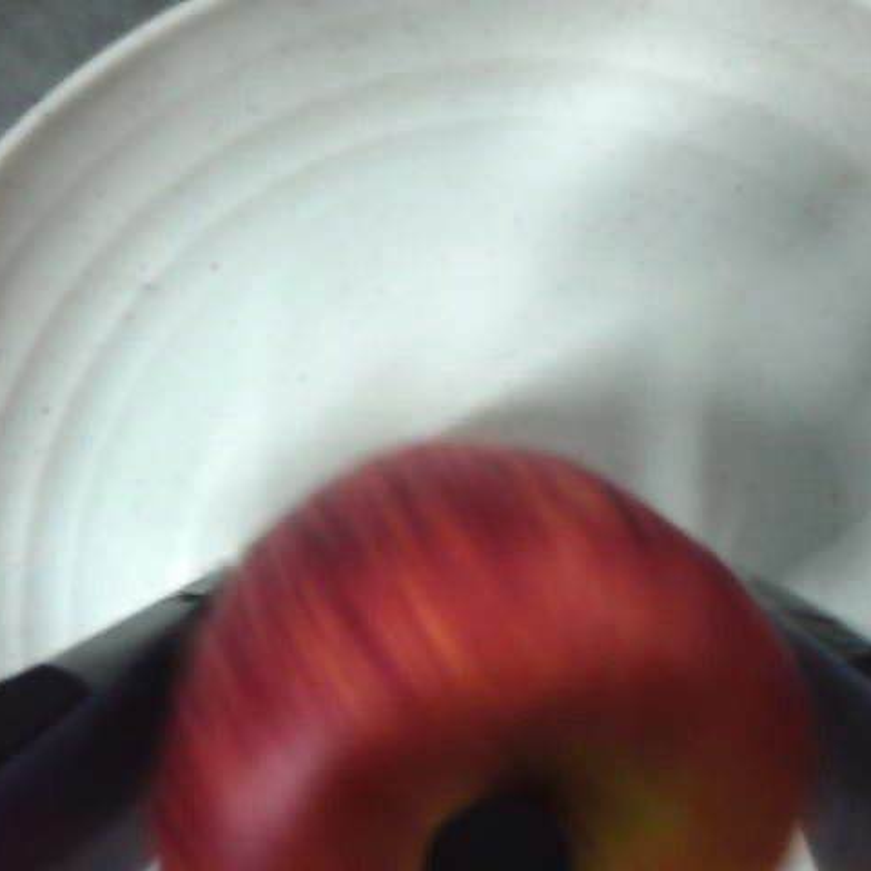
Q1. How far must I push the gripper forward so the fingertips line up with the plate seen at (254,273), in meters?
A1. 0.006 m

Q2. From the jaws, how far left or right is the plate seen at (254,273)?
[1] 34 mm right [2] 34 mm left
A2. 2

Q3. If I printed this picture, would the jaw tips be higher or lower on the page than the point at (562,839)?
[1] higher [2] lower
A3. 1

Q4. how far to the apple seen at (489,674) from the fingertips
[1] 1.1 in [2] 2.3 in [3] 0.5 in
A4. 2

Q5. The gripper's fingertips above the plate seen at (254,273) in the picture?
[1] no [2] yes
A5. 1

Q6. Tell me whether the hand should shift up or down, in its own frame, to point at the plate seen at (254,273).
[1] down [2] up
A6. 2

